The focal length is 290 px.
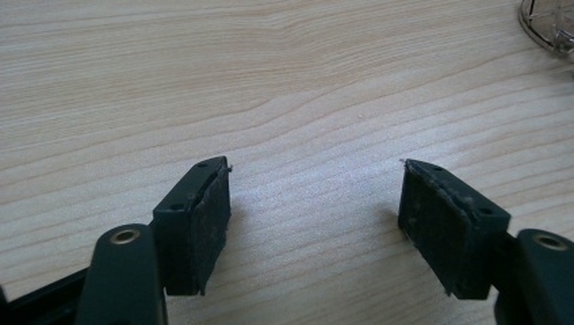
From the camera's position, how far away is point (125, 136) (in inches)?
4.86

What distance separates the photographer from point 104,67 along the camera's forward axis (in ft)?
0.472

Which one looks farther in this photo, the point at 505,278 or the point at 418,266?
the point at 418,266

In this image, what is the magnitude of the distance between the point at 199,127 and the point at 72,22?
10.9 centimetres

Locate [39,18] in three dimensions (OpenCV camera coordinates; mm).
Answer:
(-138, -81, 163)

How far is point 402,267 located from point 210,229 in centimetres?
6.5

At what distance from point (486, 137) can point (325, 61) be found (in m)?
0.080

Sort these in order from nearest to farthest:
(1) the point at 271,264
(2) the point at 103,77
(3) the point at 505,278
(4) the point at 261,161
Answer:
(3) the point at 505,278
(1) the point at 271,264
(4) the point at 261,161
(2) the point at 103,77

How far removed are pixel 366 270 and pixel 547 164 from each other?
0.089 meters

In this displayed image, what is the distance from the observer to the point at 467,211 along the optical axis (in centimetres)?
6.6

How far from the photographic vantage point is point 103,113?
129 millimetres

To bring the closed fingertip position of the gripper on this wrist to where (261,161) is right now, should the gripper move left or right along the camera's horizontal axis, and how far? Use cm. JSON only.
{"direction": "left", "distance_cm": 2.0}

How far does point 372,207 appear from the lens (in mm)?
108

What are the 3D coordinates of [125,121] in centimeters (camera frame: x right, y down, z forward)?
(-7.1, -1.8, 12.7)

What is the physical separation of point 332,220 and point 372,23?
0.386ft

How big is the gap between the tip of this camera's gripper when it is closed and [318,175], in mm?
4

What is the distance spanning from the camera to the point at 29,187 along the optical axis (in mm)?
111

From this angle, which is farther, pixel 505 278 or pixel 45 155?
pixel 45 155

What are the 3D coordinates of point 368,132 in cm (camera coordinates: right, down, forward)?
(3.5, -1.3, 12.5)

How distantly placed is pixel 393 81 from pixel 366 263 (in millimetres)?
87

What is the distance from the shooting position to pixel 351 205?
4.28 inches

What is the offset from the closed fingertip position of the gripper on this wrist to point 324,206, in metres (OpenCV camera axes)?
(0.004, 0.009, -0.005)

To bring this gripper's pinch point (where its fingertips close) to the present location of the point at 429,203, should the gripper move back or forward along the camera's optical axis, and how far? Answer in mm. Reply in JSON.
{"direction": "back", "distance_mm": 35}

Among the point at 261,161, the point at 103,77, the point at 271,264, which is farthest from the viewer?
the point at 103,77

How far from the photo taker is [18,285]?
0.308 feet

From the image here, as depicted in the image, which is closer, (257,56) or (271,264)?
(271,264)

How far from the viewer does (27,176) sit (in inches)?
4.47
